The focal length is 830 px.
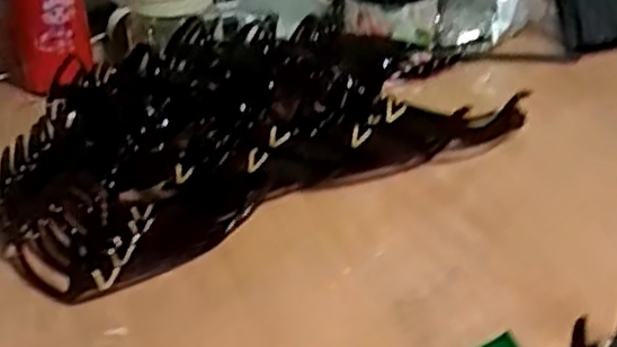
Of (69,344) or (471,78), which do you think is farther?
(471,78)

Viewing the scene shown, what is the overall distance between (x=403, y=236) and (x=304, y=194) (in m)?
0.072

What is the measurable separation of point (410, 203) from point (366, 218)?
39mm

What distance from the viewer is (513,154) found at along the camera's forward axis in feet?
2.046

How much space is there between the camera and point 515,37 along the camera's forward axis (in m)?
0.810

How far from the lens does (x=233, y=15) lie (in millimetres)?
778

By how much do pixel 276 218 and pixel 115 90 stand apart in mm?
150

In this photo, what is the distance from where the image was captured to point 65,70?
58.8cm

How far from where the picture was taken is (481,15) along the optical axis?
0.787 meters

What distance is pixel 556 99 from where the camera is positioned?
0.683 metres

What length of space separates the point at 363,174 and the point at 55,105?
0.755 feet

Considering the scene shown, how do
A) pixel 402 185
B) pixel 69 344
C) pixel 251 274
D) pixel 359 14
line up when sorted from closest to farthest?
1. pixel 69 344
2. pixel 251 274
3. pixel 402 185
4. pixel 359 14

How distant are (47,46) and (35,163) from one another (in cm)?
18.5

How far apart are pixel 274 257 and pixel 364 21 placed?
30.2 centimetres

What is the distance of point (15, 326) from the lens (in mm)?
459

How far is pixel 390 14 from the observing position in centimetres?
73.3

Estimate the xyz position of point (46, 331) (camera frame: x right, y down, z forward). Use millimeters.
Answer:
(-146, 88, 454)

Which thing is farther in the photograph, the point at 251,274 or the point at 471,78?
the point at 471,78

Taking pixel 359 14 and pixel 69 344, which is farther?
pixel 359 14

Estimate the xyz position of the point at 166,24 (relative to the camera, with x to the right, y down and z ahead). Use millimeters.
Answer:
(-125, -131, 714)

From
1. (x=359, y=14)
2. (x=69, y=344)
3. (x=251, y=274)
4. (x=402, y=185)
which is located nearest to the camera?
(x=69, y=344)

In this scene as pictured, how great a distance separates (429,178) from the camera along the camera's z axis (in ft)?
1.955

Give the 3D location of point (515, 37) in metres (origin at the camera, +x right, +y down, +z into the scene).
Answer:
(0.197, -0.131, 0.810)
